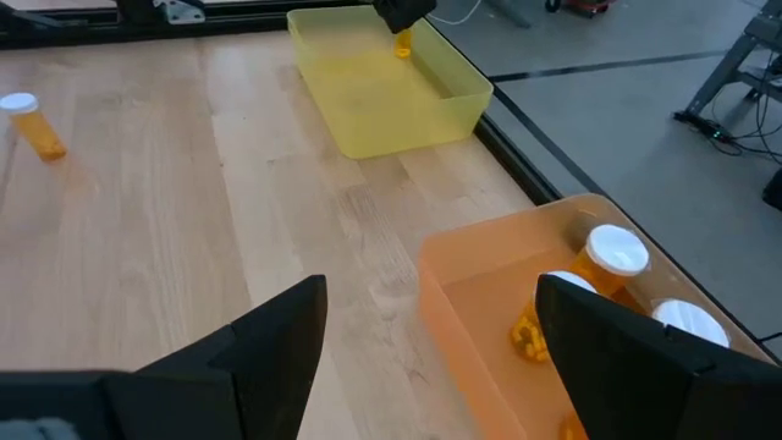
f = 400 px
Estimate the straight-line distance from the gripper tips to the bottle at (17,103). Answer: 445 mm
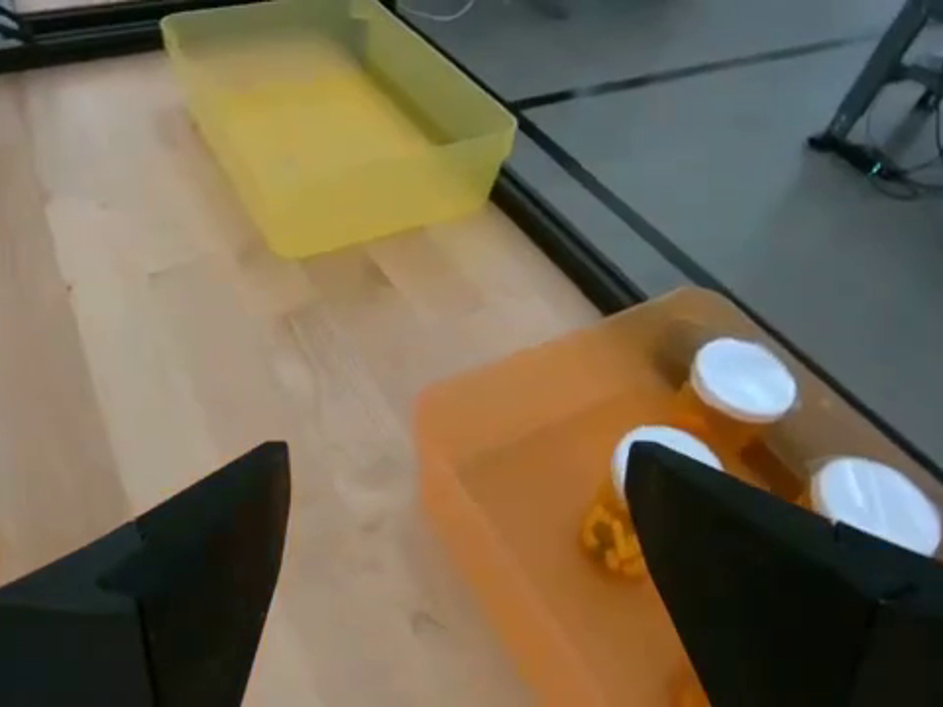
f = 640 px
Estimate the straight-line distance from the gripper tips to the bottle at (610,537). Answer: 218 mm
